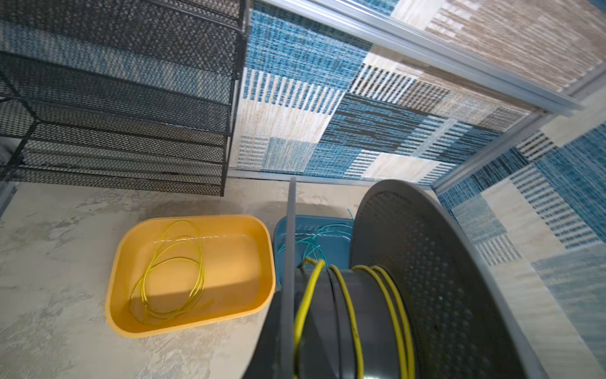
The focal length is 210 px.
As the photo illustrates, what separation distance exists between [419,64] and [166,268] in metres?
0.610

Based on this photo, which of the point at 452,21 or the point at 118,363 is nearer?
the point at 118,363

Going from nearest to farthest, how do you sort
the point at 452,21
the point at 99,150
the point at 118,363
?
the point at 118,363 < the point at 452,21 < the point at 99,150

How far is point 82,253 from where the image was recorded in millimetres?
364

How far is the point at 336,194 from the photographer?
625mm

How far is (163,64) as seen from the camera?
0.353 meters

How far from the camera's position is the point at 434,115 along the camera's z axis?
0.543 metres

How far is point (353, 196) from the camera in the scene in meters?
0.642

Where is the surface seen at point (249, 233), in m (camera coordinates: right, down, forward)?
(-0.088, 0.101, 0.454)

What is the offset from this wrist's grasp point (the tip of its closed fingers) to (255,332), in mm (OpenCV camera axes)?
(-62, 200, 288)

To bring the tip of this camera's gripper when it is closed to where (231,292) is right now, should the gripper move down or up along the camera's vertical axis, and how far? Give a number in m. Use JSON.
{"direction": "down", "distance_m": 0.142}

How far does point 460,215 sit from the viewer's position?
760 mm

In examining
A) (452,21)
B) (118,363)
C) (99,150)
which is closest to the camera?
(118,363)

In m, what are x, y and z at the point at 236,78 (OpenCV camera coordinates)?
(-0.087, -0.156, 0.341)

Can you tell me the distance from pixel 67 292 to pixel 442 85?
793 mm

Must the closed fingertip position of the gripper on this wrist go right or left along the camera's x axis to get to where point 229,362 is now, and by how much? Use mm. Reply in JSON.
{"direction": "left", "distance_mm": 100}

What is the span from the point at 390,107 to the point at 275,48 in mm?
301

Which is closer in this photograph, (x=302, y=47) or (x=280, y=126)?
(x=302, y=47)

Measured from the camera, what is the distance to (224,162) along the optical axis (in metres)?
0.454

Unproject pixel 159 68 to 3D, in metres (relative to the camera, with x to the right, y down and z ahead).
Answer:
(-0.221, -0.181, 0.356)

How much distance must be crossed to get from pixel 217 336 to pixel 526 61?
79.2 cm

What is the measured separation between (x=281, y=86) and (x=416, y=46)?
9.35 inches

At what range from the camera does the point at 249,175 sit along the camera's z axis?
576 millimetres

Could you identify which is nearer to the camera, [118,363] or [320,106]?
[118,363]

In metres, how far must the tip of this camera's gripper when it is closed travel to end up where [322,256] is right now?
0.424

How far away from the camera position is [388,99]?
0.482 meters

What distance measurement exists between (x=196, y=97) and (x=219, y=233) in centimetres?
25.3
